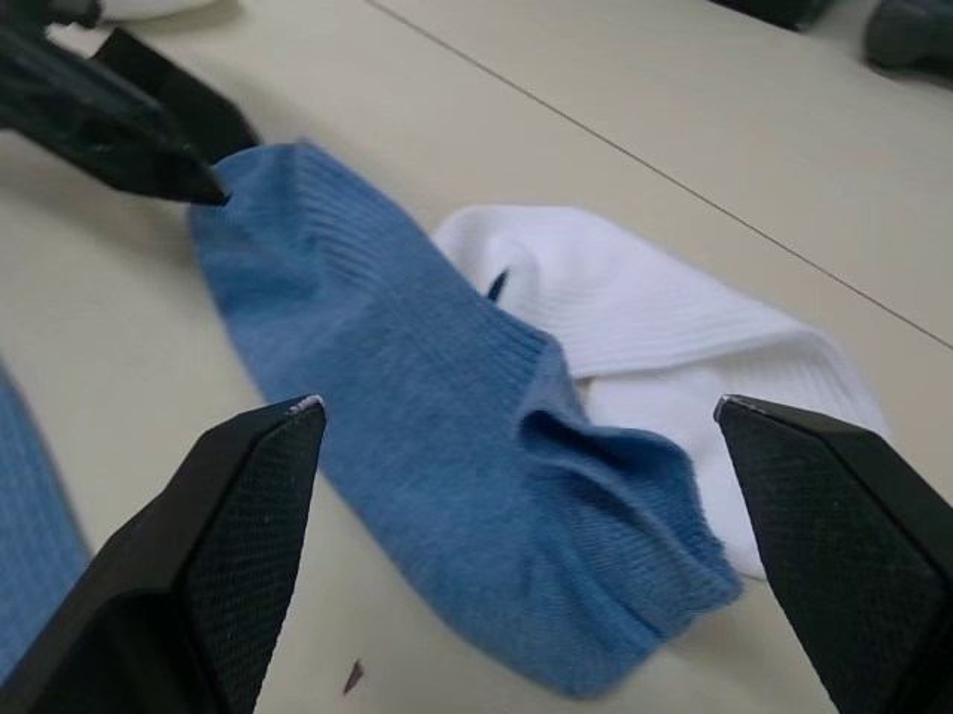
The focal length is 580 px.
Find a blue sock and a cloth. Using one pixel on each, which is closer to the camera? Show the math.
Blue sock: pixel (551, 531), depth ≈ 15.1 cm
Cloth: pixel (660, 341), depth ≈ 19.2 cm
Compare the depths: 15.1 < 19.2
Answer: blue sock
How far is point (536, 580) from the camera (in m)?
0.14
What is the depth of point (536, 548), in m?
0.15
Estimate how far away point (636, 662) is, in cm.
13.7
